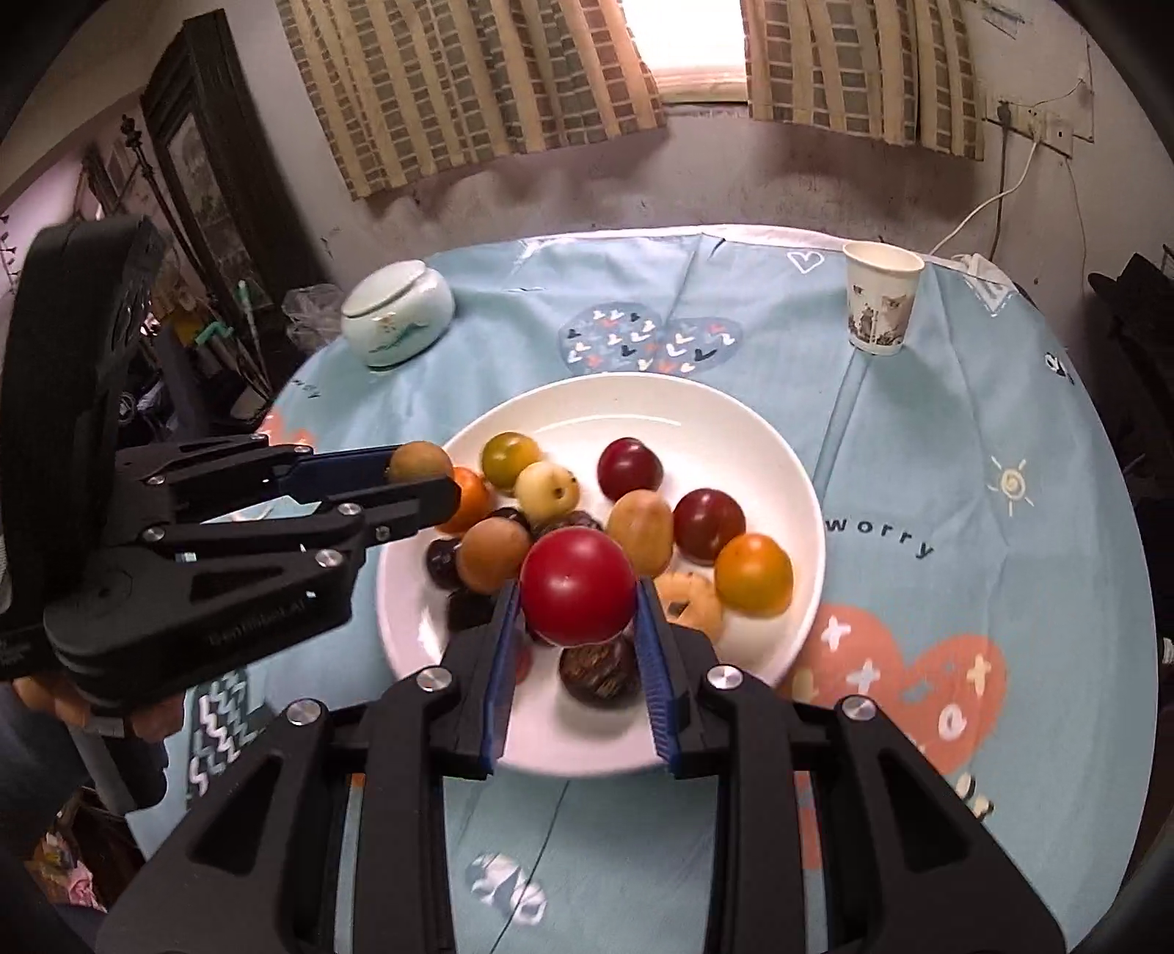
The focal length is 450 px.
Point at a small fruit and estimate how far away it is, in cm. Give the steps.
Pixel: (642, 518)
Edge pixels: (621, 497), (669, 563)
Apparent span = √((669 - 621)² + (563 - 497)²) = 82 px
Actual span ≈ 4.1 cm
Distance = focal length · actual span / apparent span = 450 · 4.1 / 82 = 22.5 cm
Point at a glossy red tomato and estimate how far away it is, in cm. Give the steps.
Pixel: (577, 581)
Edge pixels: (577, 527), (577, 645)
Apparent span = 645 - 527 = 118 px
Actual span ≈ 3.1 cm
Distance = focal length · actual span / apparent span = 450 · 3.1 / 118 = 11.8 cm
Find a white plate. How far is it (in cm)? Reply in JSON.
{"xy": [706, 439], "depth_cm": 27.8}
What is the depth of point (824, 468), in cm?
26.0
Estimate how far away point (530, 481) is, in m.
0.26
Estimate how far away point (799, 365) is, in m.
0.32
